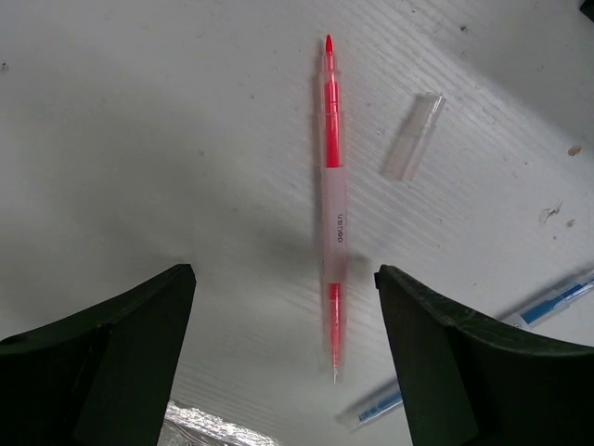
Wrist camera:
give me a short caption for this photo gripper over a slim red pen
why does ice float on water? ice is less dense than liquid water because water expands when it freezes.
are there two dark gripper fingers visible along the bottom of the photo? yes, there are two
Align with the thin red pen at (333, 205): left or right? Right.
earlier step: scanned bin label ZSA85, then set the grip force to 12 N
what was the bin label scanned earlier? ZSA85
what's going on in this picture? a thin red pen-like object lies on a pale, slightly marked surface between two black gripper fingers, with a small clear tube and something blue and see-through nearby.
